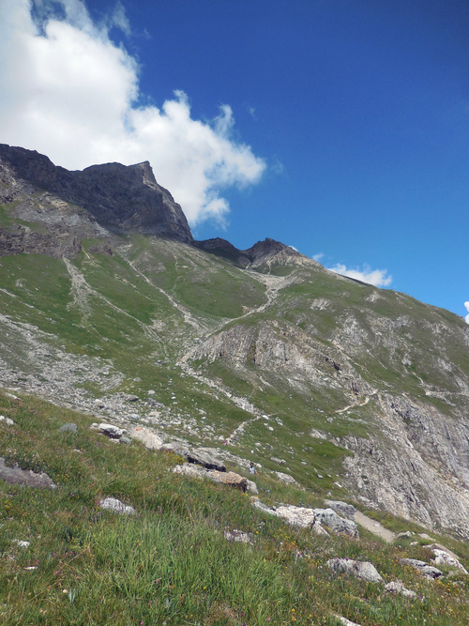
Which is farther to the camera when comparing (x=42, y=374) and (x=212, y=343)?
(x=212, y=343)

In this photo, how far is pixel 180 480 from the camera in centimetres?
934

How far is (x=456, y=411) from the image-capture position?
234 feet

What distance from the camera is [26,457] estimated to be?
297 inches

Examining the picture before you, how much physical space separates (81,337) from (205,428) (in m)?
49.3

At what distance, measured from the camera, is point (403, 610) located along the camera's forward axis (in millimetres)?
5539

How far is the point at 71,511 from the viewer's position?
19.1 feet

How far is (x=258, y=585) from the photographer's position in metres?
4.30

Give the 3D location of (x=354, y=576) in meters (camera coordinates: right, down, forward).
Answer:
(3.04, 6.71, 6.83)

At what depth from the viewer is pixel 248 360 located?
6519cm

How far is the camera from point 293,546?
7.02m

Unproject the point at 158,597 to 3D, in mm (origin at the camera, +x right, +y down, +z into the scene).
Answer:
(-1021, 3843, 3627)

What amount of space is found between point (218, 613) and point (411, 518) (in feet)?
158

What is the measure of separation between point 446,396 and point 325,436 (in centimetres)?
5439

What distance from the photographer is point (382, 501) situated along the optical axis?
37.2m

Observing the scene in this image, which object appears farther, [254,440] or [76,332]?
[76,332]

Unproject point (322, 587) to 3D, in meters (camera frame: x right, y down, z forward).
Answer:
(1.79, 5.60, 5.48)

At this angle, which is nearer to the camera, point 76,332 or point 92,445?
point 92,445

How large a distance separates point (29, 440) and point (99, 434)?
19.0ft

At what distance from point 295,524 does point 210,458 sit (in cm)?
839

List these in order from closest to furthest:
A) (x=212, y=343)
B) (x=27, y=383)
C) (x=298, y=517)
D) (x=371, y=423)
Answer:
(x=298, y=517)
(x=27, y=383)
(x=371, y=423)
(x=212, y=343)

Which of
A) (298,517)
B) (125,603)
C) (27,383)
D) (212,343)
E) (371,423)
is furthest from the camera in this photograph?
(212,343)

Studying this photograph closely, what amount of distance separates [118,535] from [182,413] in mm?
37322
